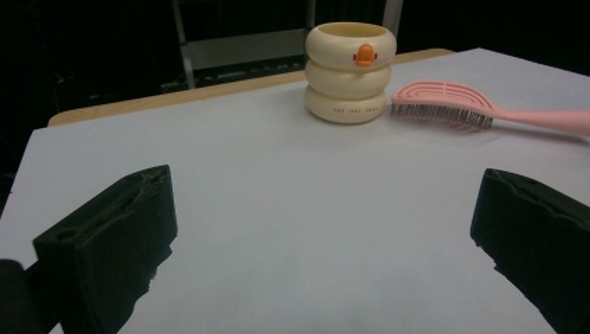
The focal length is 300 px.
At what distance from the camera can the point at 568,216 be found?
6.3 cm

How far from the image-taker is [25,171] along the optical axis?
0.944 ft

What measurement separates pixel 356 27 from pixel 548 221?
362 mm

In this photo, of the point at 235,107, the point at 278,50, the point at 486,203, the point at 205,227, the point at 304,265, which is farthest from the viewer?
the point at 278,50

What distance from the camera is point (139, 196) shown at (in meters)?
0.07

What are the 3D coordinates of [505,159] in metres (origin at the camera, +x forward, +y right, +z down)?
(0.309, 0.217, -0.009)

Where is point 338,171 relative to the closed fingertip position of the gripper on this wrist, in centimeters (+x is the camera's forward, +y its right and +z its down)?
(17.6, 3.2, -0.3)

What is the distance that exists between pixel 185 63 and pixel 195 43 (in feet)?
0.39

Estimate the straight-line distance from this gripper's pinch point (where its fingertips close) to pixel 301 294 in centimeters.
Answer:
10.3

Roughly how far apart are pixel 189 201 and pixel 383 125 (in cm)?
23.8

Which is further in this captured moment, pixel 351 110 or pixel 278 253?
pixel 351 110

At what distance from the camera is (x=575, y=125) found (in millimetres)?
323

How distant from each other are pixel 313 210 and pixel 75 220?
198 millimetres

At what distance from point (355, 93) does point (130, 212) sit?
306 millimetres

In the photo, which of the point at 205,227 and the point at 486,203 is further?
the point at 205,227

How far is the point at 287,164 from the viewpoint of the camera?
29.9 cm

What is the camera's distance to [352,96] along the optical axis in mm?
342

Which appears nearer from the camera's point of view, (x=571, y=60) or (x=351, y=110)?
(x=351, y=110)

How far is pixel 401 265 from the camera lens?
0.20m

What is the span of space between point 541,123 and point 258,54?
1.67 m

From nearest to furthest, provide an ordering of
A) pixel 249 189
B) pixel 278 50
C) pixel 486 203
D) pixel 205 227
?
pixel 486 203, pixel 205 227, pixel 249 189, pixel 278 50

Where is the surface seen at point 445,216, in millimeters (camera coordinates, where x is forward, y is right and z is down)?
(243, 122, 39)

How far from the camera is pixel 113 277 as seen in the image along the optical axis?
63 millimetres

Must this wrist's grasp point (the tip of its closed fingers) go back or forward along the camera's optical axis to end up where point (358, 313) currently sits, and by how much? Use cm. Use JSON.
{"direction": "forward", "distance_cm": 6.4}

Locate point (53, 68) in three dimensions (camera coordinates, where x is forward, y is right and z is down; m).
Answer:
(1.461, -1.177, -0.481)

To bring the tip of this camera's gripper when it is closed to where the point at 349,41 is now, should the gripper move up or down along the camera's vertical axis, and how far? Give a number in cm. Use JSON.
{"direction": "up", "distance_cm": 13.8}

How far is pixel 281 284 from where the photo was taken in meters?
0.19
